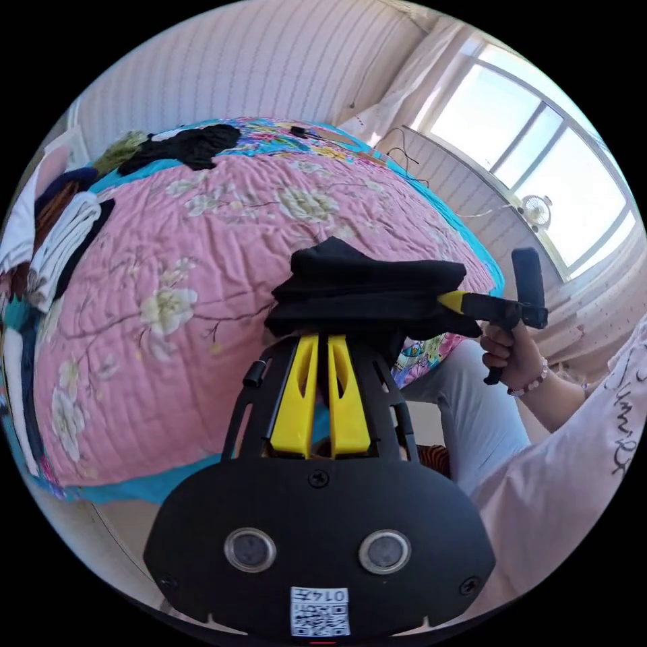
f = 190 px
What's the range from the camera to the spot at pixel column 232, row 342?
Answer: It's roughly 235 mm from the lens.
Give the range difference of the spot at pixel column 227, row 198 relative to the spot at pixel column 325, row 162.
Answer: -219 mm.
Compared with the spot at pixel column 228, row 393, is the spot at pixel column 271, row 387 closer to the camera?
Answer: Yep
